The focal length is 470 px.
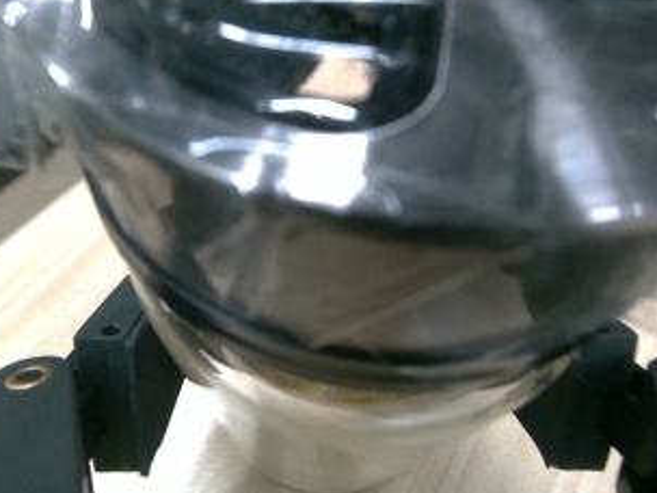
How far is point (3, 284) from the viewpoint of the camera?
138 mm

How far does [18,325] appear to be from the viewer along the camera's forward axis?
13.2 cm

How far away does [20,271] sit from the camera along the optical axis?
0.14 meters

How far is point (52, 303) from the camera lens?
0.14m

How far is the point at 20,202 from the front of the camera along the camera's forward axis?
15.4 centimetres

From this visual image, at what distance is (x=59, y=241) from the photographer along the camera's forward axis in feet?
0.49

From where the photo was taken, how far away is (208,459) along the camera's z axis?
107 millimetres
